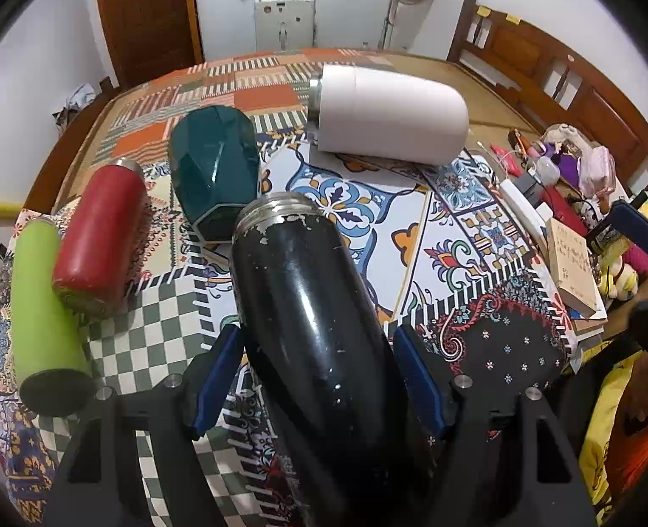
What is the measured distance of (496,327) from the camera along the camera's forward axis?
0.156 m

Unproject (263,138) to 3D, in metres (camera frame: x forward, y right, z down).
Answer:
(0.246, -0.063, -0.130)

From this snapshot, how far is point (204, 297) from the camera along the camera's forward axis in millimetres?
157

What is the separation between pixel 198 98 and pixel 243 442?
2.940ft

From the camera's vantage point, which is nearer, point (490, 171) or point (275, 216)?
point (275, 216)

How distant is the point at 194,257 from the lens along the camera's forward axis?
172mm

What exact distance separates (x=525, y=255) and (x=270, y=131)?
0.286m

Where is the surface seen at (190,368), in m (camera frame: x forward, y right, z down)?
(0.078, -0.047, 0.037)

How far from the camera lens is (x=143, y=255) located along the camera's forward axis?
0.171 meters

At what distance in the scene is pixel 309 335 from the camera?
8.8cm

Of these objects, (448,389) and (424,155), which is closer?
(448,389)

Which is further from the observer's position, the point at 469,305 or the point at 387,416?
the point at 469,305

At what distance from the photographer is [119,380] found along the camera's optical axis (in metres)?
0.122

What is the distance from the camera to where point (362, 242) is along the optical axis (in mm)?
184

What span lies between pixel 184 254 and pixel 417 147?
0.207 m

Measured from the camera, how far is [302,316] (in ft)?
0.300

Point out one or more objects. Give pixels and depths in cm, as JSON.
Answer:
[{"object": "patchwork cloth", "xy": [509, 353], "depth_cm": 14.6}, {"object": "black flask", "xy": [311, 327], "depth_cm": 9.0}]

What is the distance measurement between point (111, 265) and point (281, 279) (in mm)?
124
